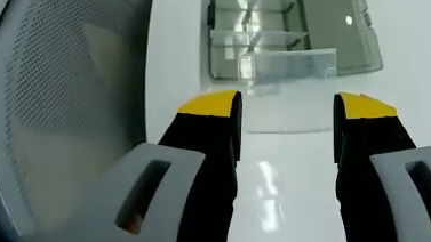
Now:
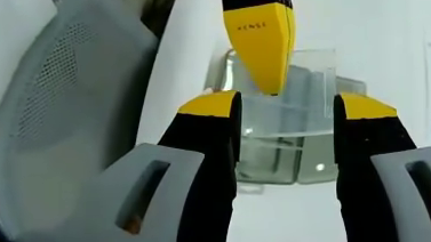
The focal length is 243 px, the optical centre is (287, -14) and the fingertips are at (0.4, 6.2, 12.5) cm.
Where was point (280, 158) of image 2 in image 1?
[292, 63]
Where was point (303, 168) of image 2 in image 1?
[317, 67]
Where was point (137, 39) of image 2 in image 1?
out of view
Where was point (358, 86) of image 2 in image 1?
out of view
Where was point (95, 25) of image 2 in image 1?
out of view
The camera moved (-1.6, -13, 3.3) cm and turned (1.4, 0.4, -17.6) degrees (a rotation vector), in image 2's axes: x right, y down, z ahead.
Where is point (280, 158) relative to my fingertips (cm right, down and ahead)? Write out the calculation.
In image 1: (292, 63)
Lens distortion: too large to triangulate
Estimated depth ≈ 26.8 cm
Right of the camera ≈ -0.9 cm
Down from the camera ≈ 23.2 cm
Offset = (right, down, depth) − fingertips = (-0.9, 23.2, 26.8) − (0.4, 6.2, 12.5) = (-1.3, 17.0, 14.3) cm
Between the fingers? no
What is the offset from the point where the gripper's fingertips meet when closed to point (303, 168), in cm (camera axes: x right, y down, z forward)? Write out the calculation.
In image 1: (317, 67)
Lens distortion: too large to triangulate
Estimated depth ≈ 25.3 cm
Right of the camera ≈ 2.1 cm
Down from the camera ≈ 24.0 cm
Offset = (right, down, depth) − fingertips = (2.1, 24.0, 25.3) − (0.4, 6.2, 12.5) = (1.7, 17.8, 12.8) cm
Between the fingers? no
